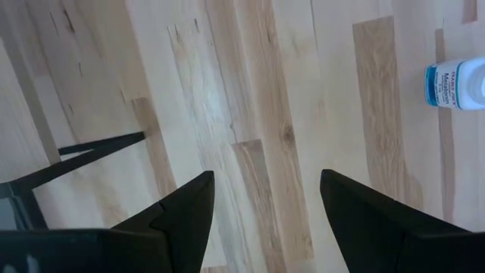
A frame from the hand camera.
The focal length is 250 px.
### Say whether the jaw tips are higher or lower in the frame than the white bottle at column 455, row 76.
lower

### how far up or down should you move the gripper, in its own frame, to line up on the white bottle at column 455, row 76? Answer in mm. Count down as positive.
-31

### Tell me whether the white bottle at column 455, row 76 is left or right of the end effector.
right

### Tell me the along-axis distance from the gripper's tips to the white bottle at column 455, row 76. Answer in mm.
154

